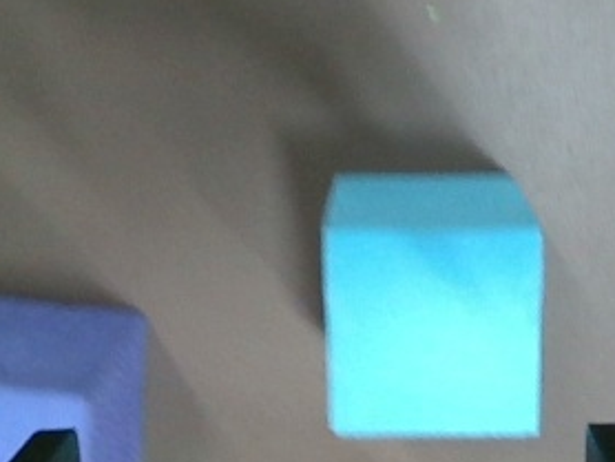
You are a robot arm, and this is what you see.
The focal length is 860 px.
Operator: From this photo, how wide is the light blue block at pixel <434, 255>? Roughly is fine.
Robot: The real-world width of the light blue block at pixel <434, 255> is close to 6 cm.
